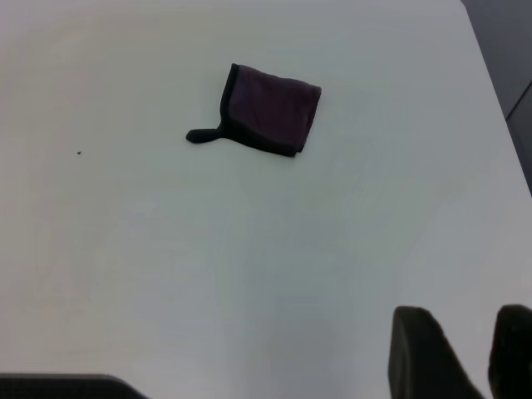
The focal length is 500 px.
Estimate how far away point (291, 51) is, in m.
0.689
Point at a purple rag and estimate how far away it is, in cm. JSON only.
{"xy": [270, 107], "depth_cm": 60.8}
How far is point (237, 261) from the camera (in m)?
0.526
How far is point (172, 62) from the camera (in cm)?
66.3
